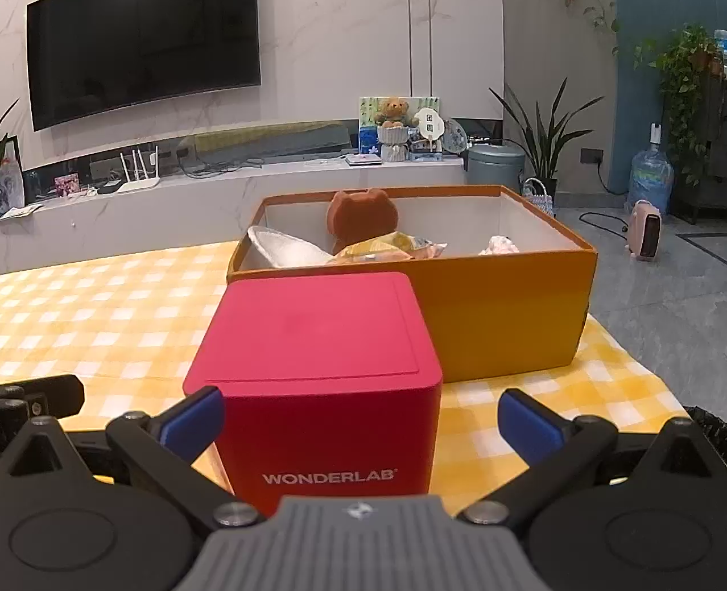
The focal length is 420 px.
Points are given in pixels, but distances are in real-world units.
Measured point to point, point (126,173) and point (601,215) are 2468 millimeters apart.
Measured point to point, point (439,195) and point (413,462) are 354 millimeters apart.
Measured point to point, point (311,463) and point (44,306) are 525 millimeters apart.
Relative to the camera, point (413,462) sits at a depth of 196 millimeters.
